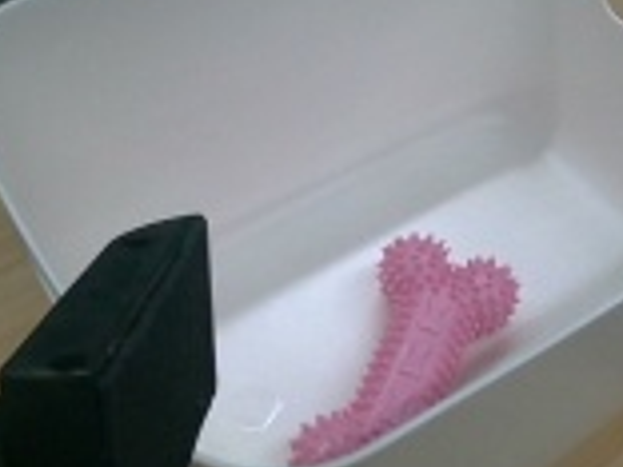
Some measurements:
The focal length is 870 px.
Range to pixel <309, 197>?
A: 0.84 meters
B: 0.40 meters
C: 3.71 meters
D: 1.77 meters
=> B
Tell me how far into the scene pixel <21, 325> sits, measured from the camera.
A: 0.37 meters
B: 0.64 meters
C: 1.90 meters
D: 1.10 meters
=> A
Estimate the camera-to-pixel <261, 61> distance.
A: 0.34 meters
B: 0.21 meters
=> A
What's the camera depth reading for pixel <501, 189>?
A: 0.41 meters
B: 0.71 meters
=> A
